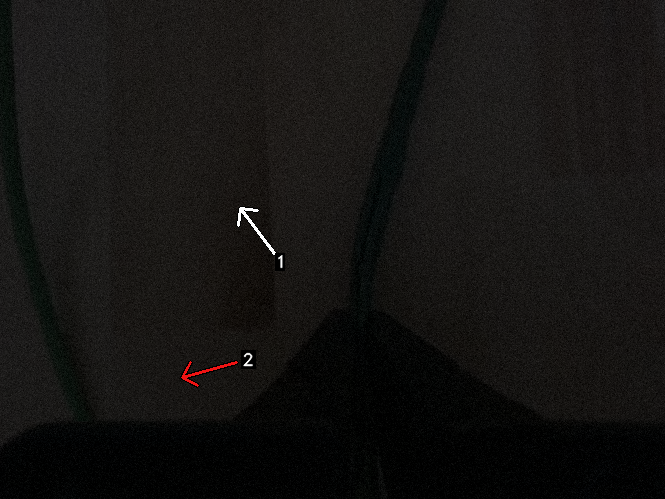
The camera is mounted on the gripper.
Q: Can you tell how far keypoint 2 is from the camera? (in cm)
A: 10.6 cm.
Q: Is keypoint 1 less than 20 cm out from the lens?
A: Yes.
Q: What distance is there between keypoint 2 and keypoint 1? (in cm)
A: 4.3 cm.
